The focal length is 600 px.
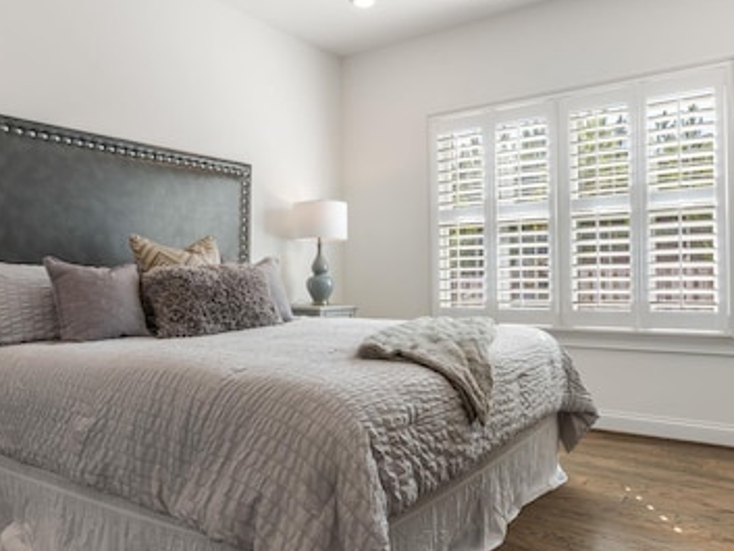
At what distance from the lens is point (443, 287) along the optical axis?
4.65 metres

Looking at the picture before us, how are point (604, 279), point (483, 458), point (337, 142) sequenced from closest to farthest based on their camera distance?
point (483, 458)
point (604, 279)
point (337, 142)

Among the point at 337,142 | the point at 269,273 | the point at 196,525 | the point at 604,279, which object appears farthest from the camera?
the point at 337,142

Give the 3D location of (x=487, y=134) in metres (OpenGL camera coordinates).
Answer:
(0.85, 1.02, -4.44)

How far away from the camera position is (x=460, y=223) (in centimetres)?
456

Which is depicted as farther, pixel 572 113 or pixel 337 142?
pixel 337 142

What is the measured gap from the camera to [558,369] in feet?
9.22

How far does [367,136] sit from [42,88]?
104 inches

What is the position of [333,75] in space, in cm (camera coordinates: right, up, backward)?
(-30, 168, -509)

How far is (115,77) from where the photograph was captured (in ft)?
10.9

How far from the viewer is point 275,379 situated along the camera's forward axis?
157 cm

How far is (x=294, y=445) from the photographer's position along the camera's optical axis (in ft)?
4.70

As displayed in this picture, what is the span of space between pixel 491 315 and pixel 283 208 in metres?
1.72

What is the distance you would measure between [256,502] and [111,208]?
2.27 m

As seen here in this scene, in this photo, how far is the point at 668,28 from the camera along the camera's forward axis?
3.80 metres

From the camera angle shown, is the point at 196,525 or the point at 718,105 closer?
the point at 196,525

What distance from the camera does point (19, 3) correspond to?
2889mm

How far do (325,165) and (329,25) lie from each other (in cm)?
107

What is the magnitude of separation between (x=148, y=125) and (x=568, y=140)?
2.69 m

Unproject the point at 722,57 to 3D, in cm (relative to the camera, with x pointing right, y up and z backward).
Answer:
(201, 125, -363)

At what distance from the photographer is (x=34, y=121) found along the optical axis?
114 inches

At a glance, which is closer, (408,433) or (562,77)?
(408,433)

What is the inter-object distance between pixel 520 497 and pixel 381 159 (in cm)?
307
